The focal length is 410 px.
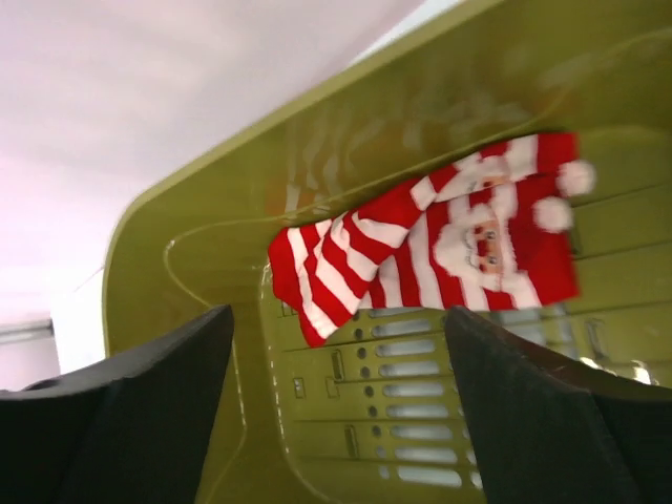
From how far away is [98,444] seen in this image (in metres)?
0.073

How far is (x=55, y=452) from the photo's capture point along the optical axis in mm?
63

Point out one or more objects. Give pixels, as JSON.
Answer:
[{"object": "small red-and-white striped socks", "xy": [420, 252]}]

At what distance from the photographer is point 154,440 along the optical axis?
0.092 meters

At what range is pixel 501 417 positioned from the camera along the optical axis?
0.331ft
